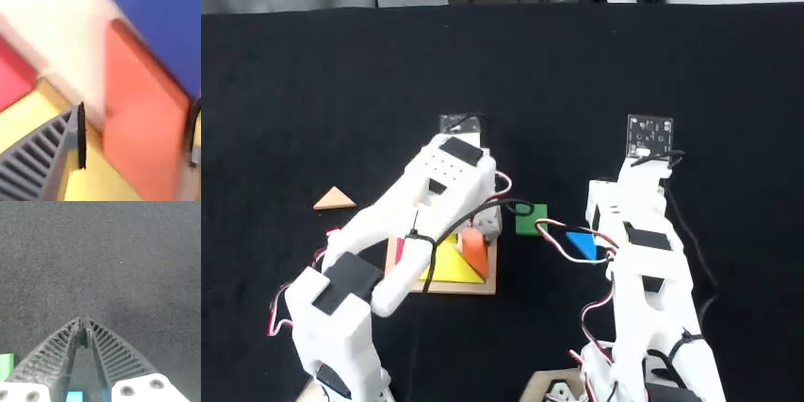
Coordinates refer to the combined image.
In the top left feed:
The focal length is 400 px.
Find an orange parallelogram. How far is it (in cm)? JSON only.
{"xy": [139, 115], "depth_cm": 12.2}
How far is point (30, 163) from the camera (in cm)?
10.0
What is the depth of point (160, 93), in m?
0.115
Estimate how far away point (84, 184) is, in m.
0.143
